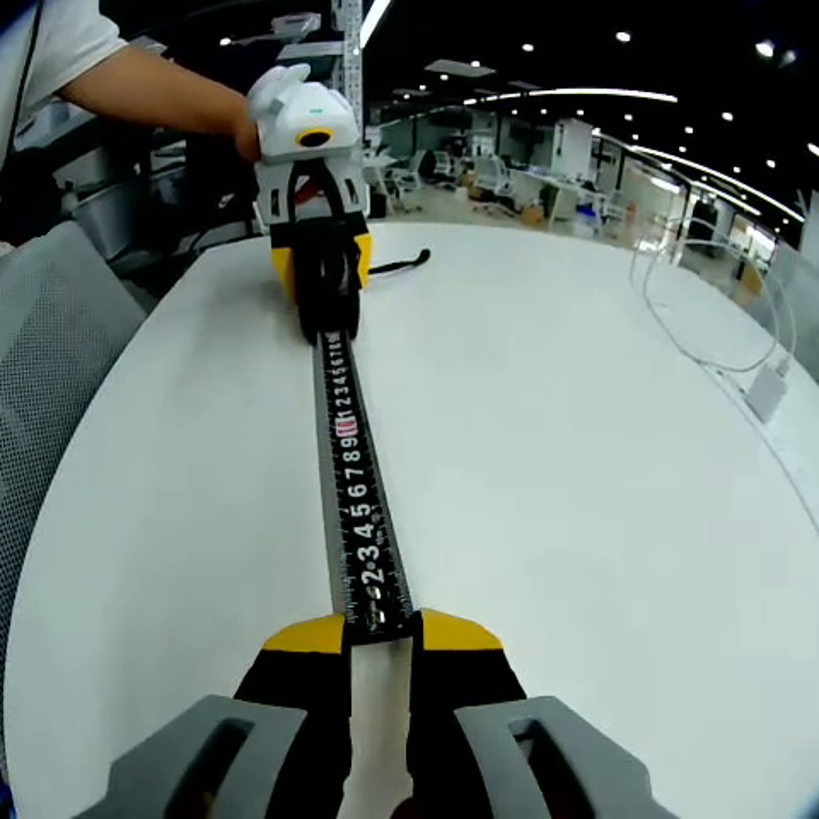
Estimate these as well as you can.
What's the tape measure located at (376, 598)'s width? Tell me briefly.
That'd be about 2.7 cm.

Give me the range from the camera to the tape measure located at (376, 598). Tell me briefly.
Roughly 12.0 cm from the viewpoint.

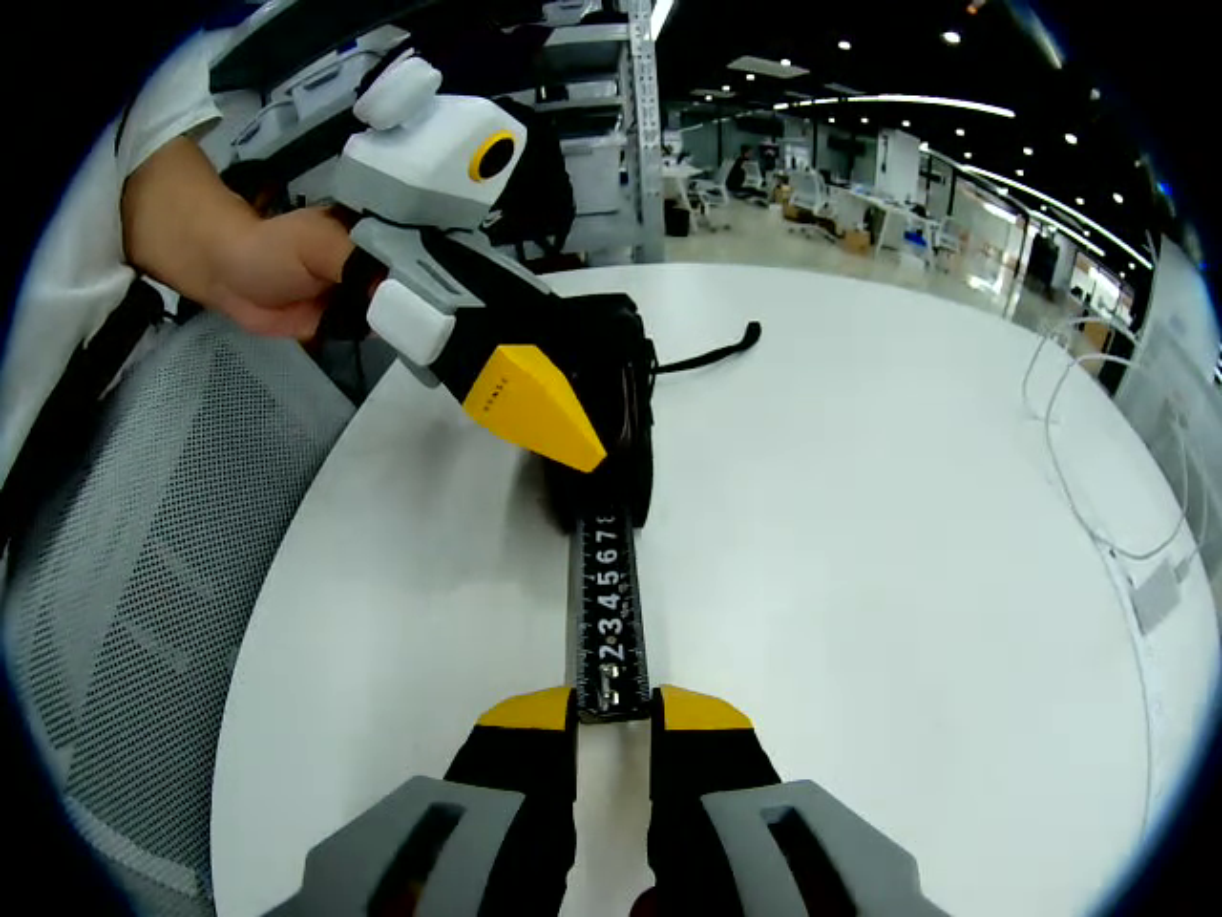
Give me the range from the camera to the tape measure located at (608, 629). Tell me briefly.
Roughly 12.5 cm from the viewpoint.

